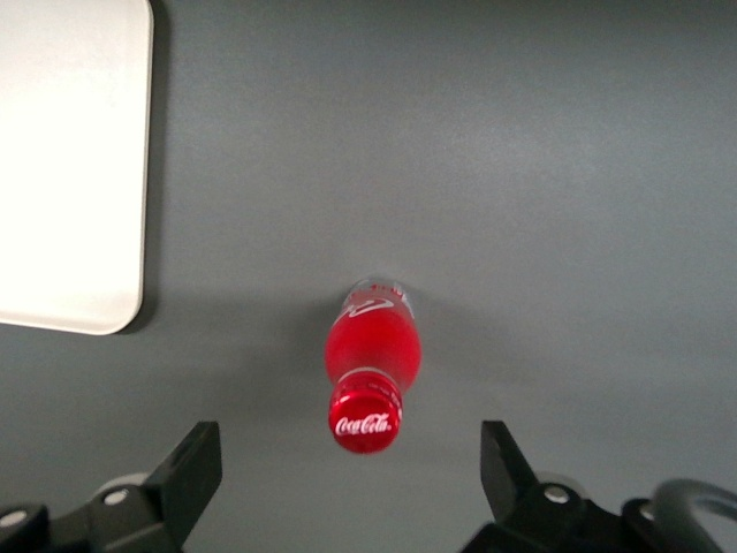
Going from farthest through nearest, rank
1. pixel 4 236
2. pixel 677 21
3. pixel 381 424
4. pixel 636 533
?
pixel 4 236 > pixel 677 21 > pixel 381 424 > pixel 636 533

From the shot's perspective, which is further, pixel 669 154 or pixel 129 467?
pixel 129 467

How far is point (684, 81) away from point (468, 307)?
0.218 m

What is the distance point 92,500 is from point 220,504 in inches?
11.69

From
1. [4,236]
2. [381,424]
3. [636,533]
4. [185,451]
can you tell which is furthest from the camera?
[4,236]

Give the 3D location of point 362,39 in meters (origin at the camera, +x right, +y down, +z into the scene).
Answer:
(-0.008, -0.168, 0.311)

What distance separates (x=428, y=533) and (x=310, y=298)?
0.695 feet

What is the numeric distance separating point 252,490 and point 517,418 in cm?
21.6

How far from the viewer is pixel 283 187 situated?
32.3 centimetres

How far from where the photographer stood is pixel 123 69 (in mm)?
315

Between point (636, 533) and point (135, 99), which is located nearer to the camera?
point (636, 533)

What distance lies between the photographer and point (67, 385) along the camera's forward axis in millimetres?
345

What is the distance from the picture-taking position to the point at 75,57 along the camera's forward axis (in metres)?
0.314

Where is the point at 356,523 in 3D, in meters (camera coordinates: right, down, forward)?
(-0.014, 0.198, 0.354)

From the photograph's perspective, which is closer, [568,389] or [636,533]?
[636,533]

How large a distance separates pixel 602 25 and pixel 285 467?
400 mm

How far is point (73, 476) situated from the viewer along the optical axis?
0.355m

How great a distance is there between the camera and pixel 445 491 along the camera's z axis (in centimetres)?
34.8

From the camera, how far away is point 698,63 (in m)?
0.305

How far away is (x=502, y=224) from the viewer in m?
0.321

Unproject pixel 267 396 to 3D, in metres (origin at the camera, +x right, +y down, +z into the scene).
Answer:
(-0.082, 0.092, 0.342)

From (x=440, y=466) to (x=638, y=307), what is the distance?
7.53 inches

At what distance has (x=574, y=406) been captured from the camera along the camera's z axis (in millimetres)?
335
